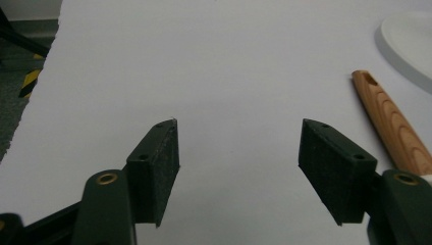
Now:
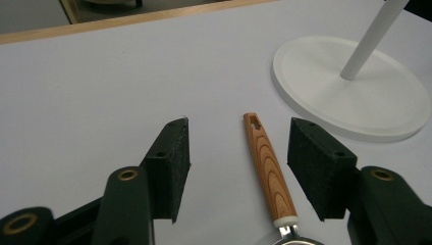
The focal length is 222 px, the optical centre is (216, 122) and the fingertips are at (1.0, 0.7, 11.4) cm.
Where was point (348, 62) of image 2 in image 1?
out of view
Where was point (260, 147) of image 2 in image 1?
[382, 102]
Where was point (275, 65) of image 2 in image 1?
[384, 33]
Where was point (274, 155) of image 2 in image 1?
[401, 111]
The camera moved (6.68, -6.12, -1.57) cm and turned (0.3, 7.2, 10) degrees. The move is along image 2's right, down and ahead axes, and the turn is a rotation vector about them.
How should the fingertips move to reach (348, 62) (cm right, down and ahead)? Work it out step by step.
In image 1: out of view, so can't triangulate
Depth ≈ 29.7 cm
Right of the camera ≈ 18.0 cm
Down from the camera ≈ -8.1 cm
From the fingertips = (right, down, depth) - fingertips = (18.0, -8.1, 29.7) - (1.0, 0.7, 11.4) = (17.0, -8.8, 18.3) cm
Would closing now pinch that exact spot? no
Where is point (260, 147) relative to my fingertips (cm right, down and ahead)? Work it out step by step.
In image 1: (382, 102)
Lens distortion: small
Without the rotation = (382, 102) rotated by (-0.3, -7.2, -10) degrees = (337, 81)
Disparity in x = 337 - 260 = 77 px
Pixels from centre = 337 - 216 = 121 px
Depth = (focal length * move right - pixels from centre * move ahead) / disparity = (222 * 6.68 - 121 * (-1.57)) / 77 = (1482.96 - (-189.97)) / 77 = 1672.93 / 77 = 21.7 cm
Right of the camera = (x - centre x) * depth / focal length = (260 - 216) * 21.7 / 222 = 4.3 cm
Down from the camera = (y - centre y) * depth / focal length = (147 - 122) * 21.7 / 222 = 2.4 cm
From the fingertips = (right, down, depth) - fingertips = (4.3, 2.4, 21.7) - (1.0, 0.7, 11.4) = (3.3, 1.7, 10.3) cm
Would closing now pinch that exact spot? no
